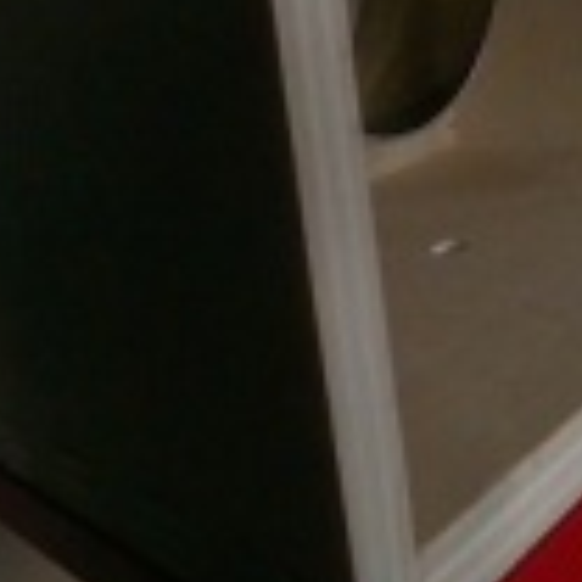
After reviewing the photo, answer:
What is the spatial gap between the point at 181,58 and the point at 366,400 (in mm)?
22

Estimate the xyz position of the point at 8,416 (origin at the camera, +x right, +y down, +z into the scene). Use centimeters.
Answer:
(-3.1, 1.1, 10.5)

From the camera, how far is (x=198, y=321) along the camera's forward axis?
0.07 meters

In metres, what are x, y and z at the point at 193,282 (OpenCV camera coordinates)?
(-0.007, 0.000, 0.068)

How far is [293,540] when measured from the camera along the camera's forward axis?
65mm

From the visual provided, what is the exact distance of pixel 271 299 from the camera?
0.06 meters

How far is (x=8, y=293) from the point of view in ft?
0.32

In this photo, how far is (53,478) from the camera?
0.10 meters

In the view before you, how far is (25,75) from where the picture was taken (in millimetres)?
83

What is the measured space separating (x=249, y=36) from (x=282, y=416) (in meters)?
0.02

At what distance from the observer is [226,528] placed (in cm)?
7.2

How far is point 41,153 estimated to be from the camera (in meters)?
0.08

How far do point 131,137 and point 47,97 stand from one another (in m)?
0.01

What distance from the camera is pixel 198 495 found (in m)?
0.07

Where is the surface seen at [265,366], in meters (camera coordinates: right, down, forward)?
(-0.002, 0.004, 0.064)
